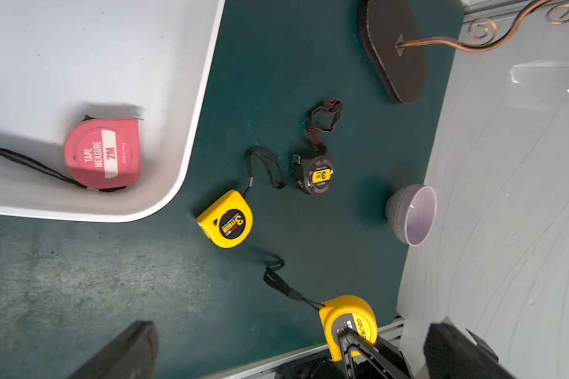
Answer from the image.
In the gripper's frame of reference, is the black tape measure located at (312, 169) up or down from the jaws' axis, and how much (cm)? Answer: Down: 7.7 cm.
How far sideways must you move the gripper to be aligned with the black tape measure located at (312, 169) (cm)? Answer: Right: 2.8 cm.
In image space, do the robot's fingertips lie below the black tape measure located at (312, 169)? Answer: Yes.
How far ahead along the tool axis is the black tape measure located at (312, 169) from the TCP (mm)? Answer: 294 mm.
